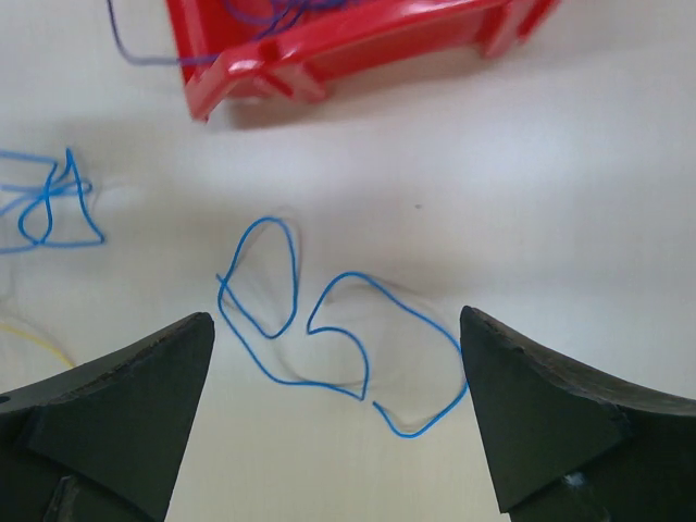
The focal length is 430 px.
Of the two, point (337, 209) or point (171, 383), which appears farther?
point (337, 209)

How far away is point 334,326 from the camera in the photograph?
24.1 centimetres

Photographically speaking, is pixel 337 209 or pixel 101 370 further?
pixel 337 209

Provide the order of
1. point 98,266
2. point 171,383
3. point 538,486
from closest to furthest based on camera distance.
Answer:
point 538,486
point 171,383
point 98,266

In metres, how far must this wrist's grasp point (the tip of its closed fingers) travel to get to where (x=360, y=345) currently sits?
0.096

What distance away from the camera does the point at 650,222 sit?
207 mm

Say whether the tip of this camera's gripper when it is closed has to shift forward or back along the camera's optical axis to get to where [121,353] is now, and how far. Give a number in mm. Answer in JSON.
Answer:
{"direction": "back", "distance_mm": 47}

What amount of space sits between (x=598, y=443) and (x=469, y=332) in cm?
7.4

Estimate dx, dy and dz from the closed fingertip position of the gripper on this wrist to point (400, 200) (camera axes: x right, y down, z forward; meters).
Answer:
(0.031, -0.052, 0.073)

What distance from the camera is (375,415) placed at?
0.816 feet

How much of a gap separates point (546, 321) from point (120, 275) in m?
0.243

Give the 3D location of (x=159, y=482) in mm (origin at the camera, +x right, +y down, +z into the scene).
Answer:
(-48, 55, 107)

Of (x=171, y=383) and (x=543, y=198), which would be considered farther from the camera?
(x=543, y=198)

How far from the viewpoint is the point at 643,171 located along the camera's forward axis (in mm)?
203

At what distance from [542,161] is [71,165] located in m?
0.257

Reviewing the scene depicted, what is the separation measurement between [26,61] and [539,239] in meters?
0.294

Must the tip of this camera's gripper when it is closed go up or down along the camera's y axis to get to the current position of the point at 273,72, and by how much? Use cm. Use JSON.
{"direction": "up", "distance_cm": 8.6}

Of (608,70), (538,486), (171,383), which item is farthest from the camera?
(608,70)

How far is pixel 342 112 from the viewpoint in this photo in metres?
0.218

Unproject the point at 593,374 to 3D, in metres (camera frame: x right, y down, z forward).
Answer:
(0.050, 0.023, 0.087)

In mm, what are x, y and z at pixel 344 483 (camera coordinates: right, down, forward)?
(-4, 134, 261)

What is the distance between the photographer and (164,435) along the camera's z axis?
0.363 ft

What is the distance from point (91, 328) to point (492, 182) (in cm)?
25.0

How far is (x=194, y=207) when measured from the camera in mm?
239

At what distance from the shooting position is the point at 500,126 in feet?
0.684

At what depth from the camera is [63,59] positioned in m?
0.233

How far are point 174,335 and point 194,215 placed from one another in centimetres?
13.7
